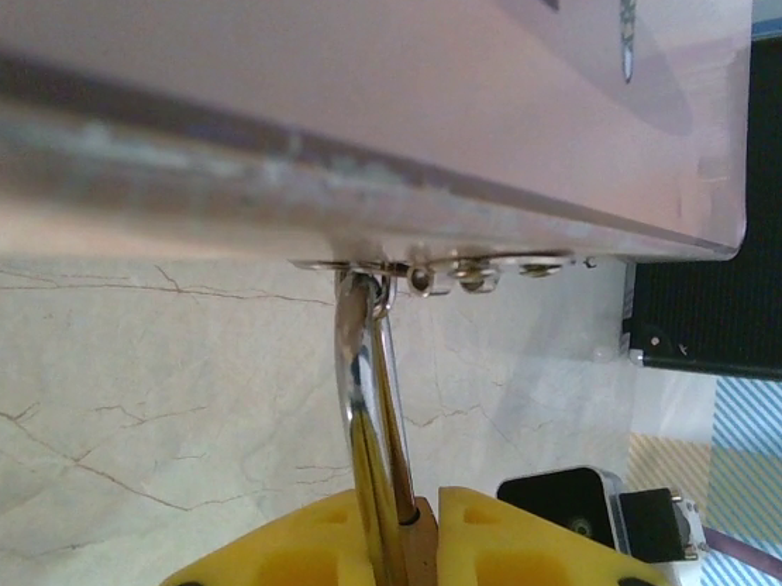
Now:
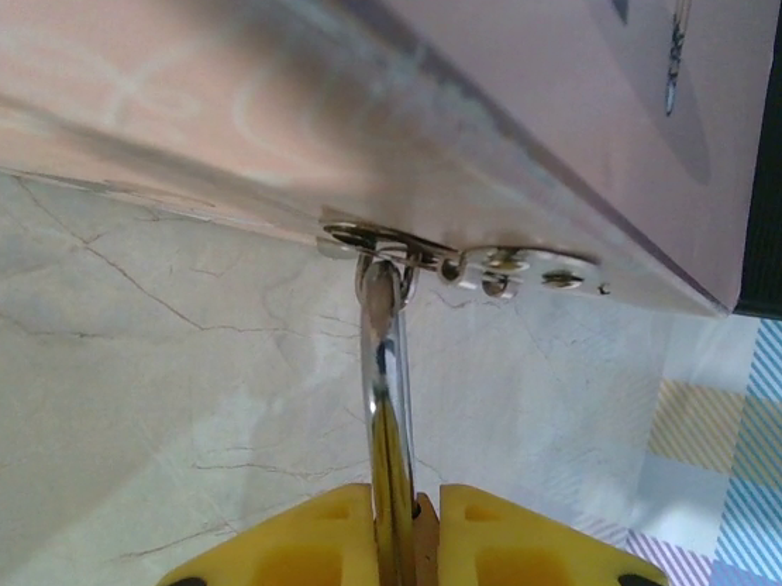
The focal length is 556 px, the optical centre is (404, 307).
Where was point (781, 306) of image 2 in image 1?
[729, 364]
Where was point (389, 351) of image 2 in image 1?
moved
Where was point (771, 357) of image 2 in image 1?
[731, 408]
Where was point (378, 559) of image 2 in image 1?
on the gripper
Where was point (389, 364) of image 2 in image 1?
moved
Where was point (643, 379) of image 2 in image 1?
[611, 441]
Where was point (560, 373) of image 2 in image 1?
[528, 456]
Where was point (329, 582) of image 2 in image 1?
on the gripper
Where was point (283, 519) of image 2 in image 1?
on the gripper
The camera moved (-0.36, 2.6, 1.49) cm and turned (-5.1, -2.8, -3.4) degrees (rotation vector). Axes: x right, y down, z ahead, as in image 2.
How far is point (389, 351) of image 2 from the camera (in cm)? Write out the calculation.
Same point in image 1: it moved, so can't triangulate
Estimated depth ≈ 7.2 cm
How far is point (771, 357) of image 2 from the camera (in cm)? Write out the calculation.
Same point in image 1: (731, 408)
Lens distortion: small
With the camera's turn undone = (731, 408) rotated by (5.1, 2.8, 3.4) degrees = (758, 380)
Parallax in y = 380 − 357 = 23 px
Pixels from centre = 380 − 307 = 73 px
Depth = (focal length × move down − pixels from centre × move ahead) / parallax = (556 × 2.6 − 73 × 1.49) / 23 = (1445.6 − 108.77) / 23 = 1336.83 / 23 = 58.1 cm
